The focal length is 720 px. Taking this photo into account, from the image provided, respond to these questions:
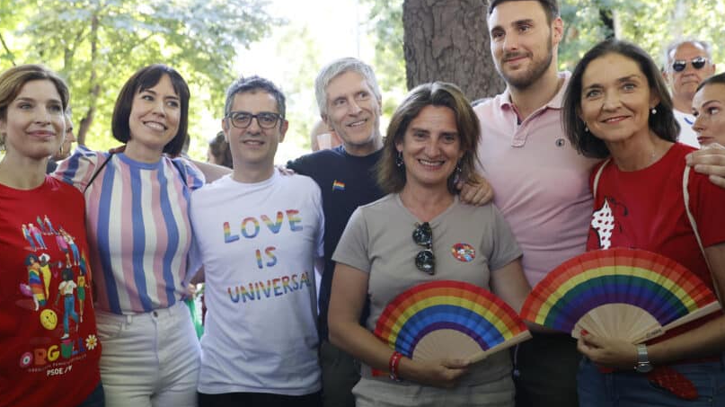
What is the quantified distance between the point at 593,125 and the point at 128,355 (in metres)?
2.20

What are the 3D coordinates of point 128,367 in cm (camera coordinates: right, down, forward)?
(-104, 73, 317)

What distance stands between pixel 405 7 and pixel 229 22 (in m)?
11.0

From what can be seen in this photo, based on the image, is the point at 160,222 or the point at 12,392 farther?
the point at 160,222

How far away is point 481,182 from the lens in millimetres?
3171

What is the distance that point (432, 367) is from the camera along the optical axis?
2.82 m

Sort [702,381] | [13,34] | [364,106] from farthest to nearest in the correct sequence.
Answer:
[13,34], [364,106], [702,381]

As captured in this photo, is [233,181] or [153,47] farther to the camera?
[153,47]

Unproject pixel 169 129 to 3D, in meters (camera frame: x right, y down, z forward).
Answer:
(-0.93, -0.36, 3.45)

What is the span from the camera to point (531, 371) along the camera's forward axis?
10.4 feet

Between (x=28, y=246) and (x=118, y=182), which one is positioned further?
(x=118, y=182)

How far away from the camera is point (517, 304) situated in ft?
9.79

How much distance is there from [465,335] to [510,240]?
49 centimetres

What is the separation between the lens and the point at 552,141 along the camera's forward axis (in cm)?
332

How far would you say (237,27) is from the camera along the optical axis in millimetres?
15588

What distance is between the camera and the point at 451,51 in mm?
5164

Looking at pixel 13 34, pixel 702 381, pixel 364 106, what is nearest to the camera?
pixel 702 381

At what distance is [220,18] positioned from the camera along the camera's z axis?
50.8 feet

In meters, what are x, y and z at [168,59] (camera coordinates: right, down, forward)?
(-4.10, -3.04, 15.09)

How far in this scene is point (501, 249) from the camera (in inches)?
120

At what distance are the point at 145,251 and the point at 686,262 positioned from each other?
224 cm

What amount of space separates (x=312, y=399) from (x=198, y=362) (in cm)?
57

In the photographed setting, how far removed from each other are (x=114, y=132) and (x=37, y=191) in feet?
1.98
